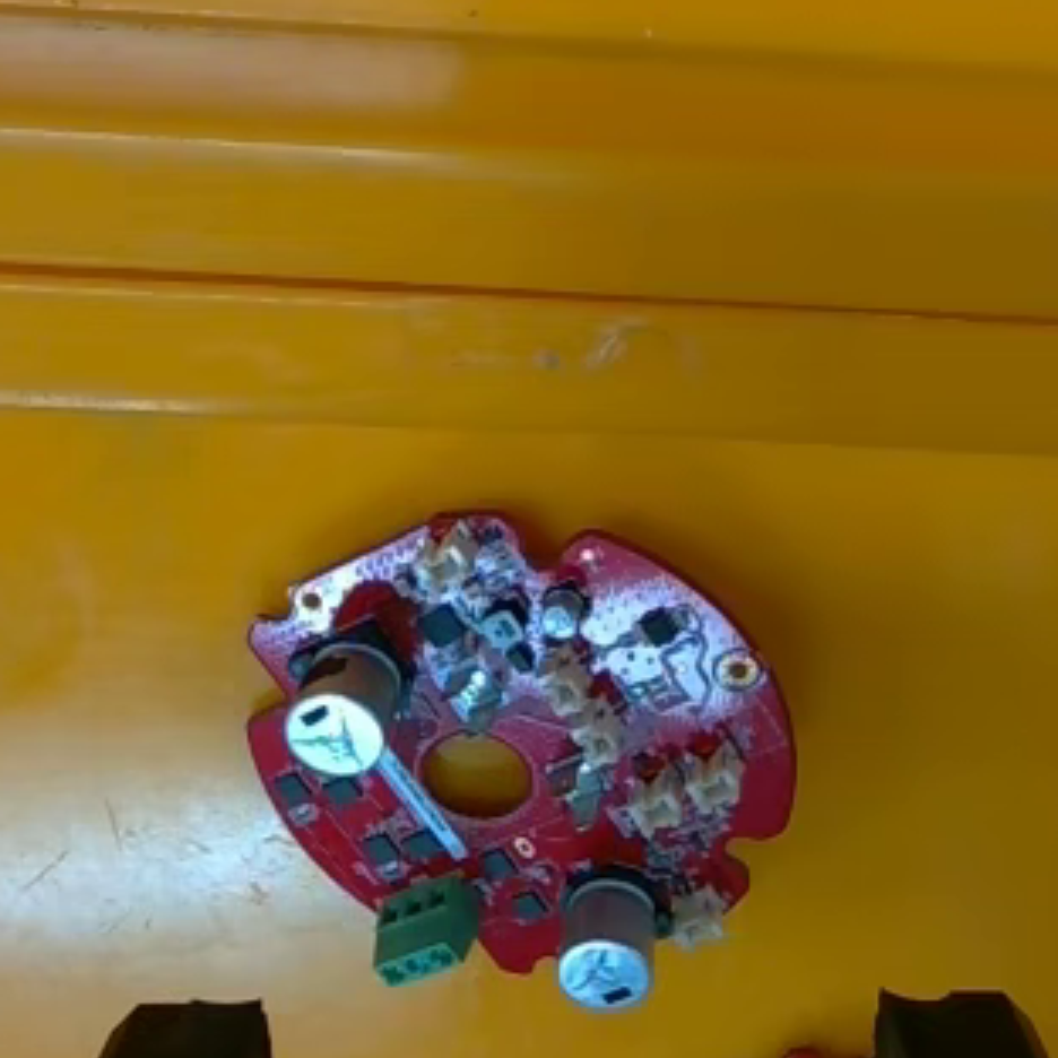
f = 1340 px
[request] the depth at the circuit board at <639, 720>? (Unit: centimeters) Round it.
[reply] That's 22 cm.
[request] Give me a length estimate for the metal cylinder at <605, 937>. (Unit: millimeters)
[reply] Around 21 mm, longest side.
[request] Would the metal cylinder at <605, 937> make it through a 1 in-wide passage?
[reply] Yes
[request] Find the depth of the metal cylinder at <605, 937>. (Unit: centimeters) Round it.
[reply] Depth: 22 cm.
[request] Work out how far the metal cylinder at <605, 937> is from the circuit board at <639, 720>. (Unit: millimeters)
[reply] Around 38 mm.
